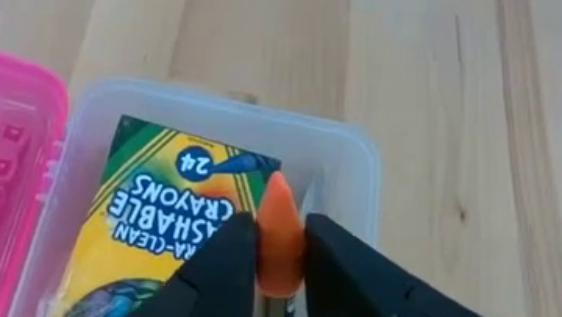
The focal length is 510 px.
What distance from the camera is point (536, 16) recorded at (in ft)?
1.10

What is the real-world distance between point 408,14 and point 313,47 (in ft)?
0.23

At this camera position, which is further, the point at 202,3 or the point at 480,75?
the point at 480,75

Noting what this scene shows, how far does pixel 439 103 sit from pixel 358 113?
0.163ft

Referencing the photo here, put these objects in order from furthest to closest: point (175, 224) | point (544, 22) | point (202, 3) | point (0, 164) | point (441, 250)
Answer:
point (544, 22), point (202, 3), point (441, 250), point (0, 164), point (175, 224)

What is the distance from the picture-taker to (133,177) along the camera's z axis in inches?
7.73

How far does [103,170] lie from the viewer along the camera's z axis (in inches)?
7.71

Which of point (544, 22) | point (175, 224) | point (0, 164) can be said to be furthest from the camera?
point (544, 22)

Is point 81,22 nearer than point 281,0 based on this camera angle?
Yes

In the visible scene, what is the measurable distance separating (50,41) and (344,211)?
0.559 feet

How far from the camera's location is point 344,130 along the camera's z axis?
0.23 m

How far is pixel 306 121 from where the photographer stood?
0.753 feet

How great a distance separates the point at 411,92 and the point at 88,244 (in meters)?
0.19

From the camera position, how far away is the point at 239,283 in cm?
7.1

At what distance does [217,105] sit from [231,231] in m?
0.14

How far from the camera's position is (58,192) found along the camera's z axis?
0.19 meters

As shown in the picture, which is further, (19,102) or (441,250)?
(441,250)

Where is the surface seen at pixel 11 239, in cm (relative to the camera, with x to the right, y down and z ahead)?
(-11.5, 3.5, 20.6)

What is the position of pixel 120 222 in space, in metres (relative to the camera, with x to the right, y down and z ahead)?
(-0.061, 0.024, 0.188)

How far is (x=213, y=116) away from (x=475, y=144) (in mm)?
150

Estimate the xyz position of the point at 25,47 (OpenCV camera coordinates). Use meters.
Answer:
(-0.131, -0.057, 0.245)

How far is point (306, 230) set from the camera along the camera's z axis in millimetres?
96

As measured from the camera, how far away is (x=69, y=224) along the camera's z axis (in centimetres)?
19.0
